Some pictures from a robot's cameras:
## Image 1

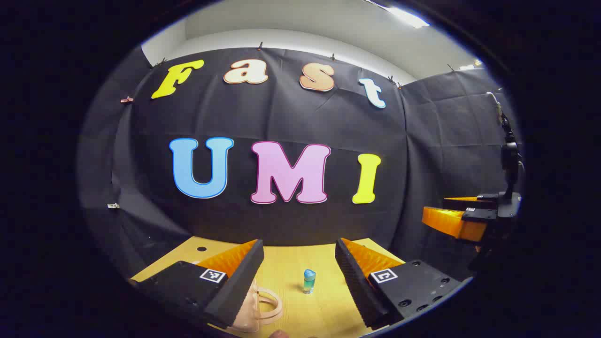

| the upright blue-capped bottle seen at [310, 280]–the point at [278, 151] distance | 601 millimeters. |
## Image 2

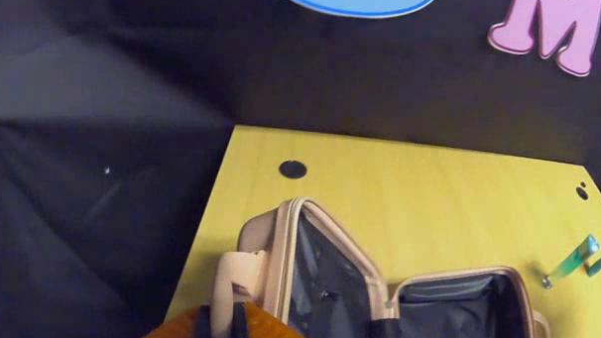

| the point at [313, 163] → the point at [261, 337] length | 471 millimeters. |
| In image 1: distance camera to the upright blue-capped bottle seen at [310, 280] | 346 millimeters. |
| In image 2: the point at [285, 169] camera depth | 550 millimeters. |
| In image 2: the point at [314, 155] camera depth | 585 millimeters. |
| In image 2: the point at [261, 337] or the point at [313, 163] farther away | The point at [313, 163]. |
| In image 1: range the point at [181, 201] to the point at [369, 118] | 1181 millimeters. |
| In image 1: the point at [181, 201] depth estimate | 614 millimeters. |
